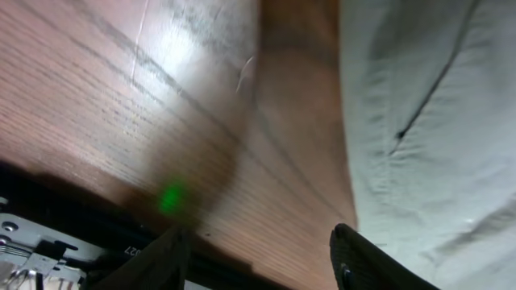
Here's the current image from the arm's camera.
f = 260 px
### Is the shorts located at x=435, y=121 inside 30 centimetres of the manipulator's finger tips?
Yes

